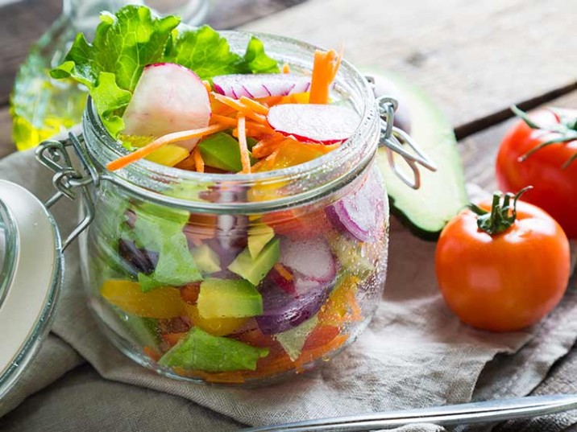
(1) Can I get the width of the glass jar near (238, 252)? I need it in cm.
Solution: about 11.0 cm
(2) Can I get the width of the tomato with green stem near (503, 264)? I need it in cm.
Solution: about 5.4 cm
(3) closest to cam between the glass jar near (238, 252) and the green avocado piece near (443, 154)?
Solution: the glass jar
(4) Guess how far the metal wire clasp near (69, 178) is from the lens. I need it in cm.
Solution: about 48.6 cm
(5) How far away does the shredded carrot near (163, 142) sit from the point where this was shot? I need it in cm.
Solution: about 46.5 cm
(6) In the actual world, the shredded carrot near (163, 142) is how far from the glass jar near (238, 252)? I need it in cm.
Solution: about 4.6 cm
